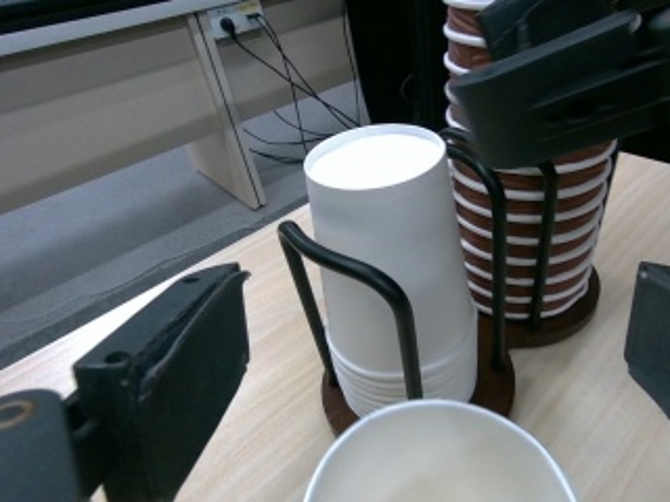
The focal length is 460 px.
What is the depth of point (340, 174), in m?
0.160
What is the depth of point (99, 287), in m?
1.392
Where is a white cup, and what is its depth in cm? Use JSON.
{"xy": [434, 448], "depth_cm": 15.3}
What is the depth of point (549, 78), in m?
0.085
